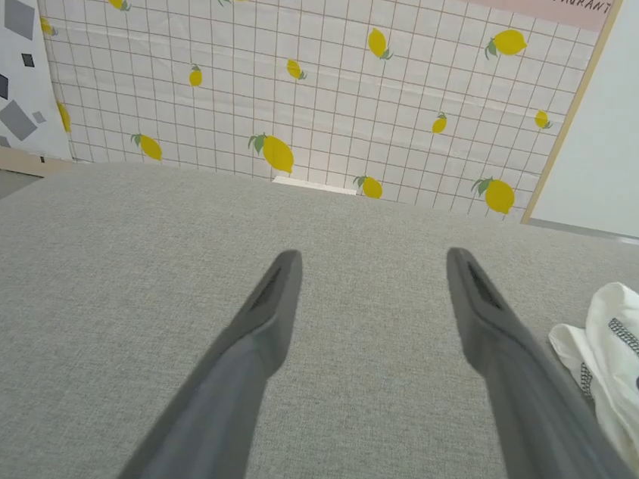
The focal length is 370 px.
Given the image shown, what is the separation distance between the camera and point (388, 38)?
796 millimetres

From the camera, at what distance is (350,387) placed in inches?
9.17

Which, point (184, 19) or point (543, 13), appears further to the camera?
point (184, 19)

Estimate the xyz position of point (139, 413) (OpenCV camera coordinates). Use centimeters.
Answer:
(-9.8, 9.5, 21.2)

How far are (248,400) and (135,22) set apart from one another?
3.405 ft

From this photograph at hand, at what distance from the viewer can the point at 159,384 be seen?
228 millimetres

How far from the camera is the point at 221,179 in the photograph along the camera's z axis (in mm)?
480

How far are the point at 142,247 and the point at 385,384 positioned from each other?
23.9 centimetres

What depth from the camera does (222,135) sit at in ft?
3.242

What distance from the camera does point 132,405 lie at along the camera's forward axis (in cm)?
21.6

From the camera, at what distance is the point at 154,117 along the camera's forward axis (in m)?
0.995

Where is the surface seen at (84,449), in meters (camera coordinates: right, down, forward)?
(-0.118, 0.105, 0.195)

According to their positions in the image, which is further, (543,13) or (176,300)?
(543,13)

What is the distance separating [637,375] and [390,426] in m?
0.162

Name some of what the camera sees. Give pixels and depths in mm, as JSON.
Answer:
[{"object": "lemon-print wall", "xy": [333, 88], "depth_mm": 874}]

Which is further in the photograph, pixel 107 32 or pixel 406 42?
pixel 107 32

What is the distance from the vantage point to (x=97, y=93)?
98.6cm

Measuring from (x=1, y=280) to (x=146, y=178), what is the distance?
20.5cm
